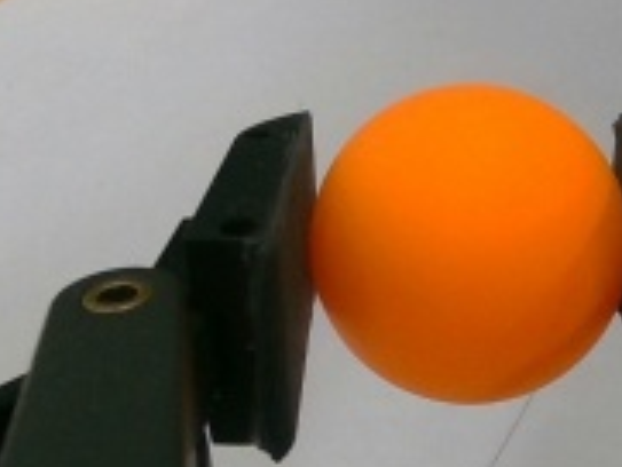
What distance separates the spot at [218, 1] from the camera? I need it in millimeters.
374 millimeters.
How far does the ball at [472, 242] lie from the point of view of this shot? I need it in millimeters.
83 millimeters.
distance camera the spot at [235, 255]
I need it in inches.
3.1 inches.
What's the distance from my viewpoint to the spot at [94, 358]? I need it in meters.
0.069 meters.
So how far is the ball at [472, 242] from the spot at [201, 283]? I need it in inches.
1.2 inches.
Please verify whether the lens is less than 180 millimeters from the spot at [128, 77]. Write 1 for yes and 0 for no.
0
